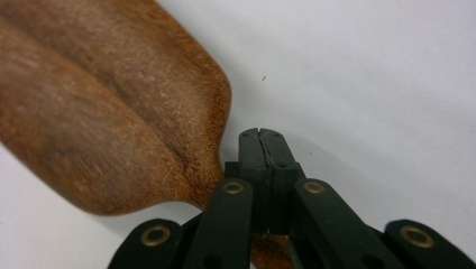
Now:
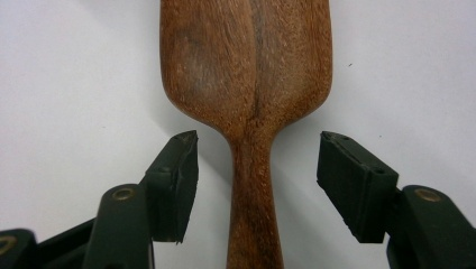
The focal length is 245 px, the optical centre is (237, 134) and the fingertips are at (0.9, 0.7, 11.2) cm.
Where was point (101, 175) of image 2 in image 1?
out of view
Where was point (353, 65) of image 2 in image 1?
[267, 78]
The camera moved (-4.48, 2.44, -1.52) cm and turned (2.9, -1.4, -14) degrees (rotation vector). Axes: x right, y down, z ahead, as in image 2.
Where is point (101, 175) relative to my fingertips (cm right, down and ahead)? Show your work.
Match in image 1: out of view, so can't triangulate
Depth by eye ≈ 12.9 cm
Right of the camera = (x - centre x) * depth / focal length = (101 - 237) * 12.9 / 245 = -7.2 cm
Down from the camera = (y - centre y) * depth / focal length = (175 - 134) * 12.9 / 245 = 2.2 cm
Offset = (right, down, depth) - fingertips = (-7.2, 2.2, 12.9) - (0.9, 0.7, 11.2) = (-8.1, 1.5, 1.7) cm
Would the fingertips close on that exact spot? no
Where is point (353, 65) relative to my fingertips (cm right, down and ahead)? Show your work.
Match in image 1: (267, 78)
Lens distortion: small
Without the rotation = (267, 78) rotated by (-2.9, 1.4, 14) degrees = (284, 100)
Disparity in x = 284 - 353 = -69 px
Pixels from centre = 284 - 237 = 47 px
Depth = (focal length * move right - pixels from centre * move ahead) / disparity = (245 * (-4.48) - 47 * (-1.52)) / (-69) = (-1097.6 - (-71.44)) / (-69) = -1026.16 / (-69) = 14.9 cm
Right of the camera = (x - centre x) * depth / focal length = (353 - 237) * 14.9 / 245 = 7.1 cm
Down from the camera = (y - centre y) * depth / focal length = (65 - 134) * 14.9 / 245 = -4.2 cm
Offset = (right, down, depth) - fingertips = (7.1, -4.2, 14.9) - (0.9, 0.7, 11.2) = (6.2, -4.9, 3.7) cm
Would the fingertips close on that exact spot? no
